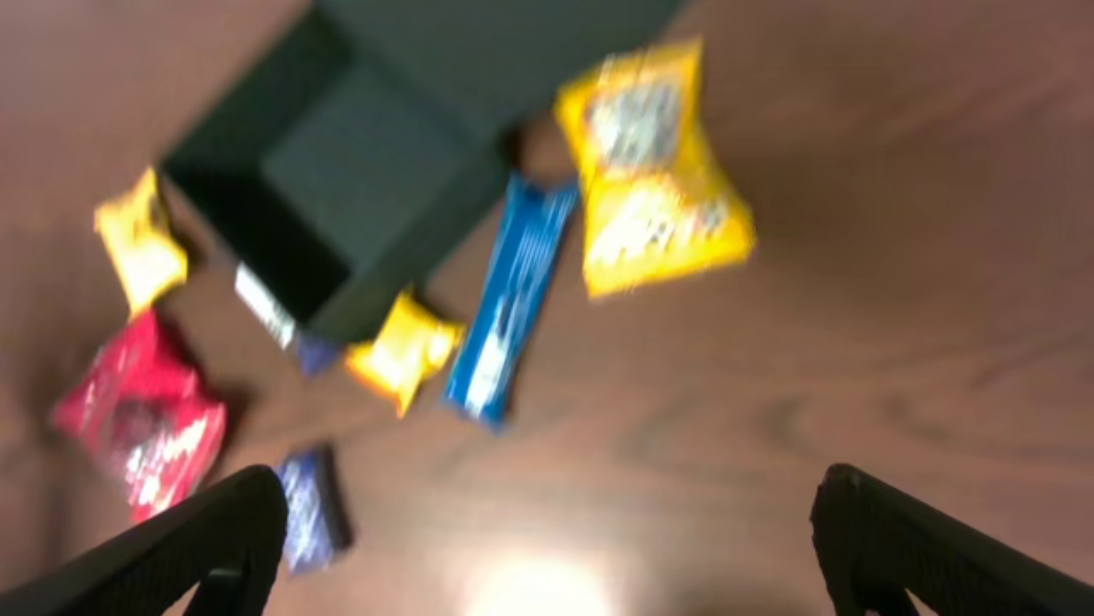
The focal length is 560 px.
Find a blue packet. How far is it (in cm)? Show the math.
Pixel: (537, 211)
Endpoints: (466, 414), (543, 193)
Size in pixels = √((543 - 466)² + (414 - 193)²) = 234 px
True size ≈ 16.4 cm
Distance from the camera = focal length × true size / size in pixels = 560 × 16.4 / 234 = 39.2 cm
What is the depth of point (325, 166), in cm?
46.8
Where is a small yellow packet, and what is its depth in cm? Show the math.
Pixel: (130, 216)
Endpoints: (110, 255), (168, 232)
Size in pixels = √((168 - 110)² + (255 - 232)²) = 62 px
True size ≈ 5.3 cm
Distance from the camera = focal length × true size / size in pixels = 560 × 5.3 / 62 = 47.9 cm
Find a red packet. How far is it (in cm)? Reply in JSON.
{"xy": [142, 416], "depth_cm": 41.9}
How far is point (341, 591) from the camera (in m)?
0.401
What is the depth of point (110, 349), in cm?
45.9
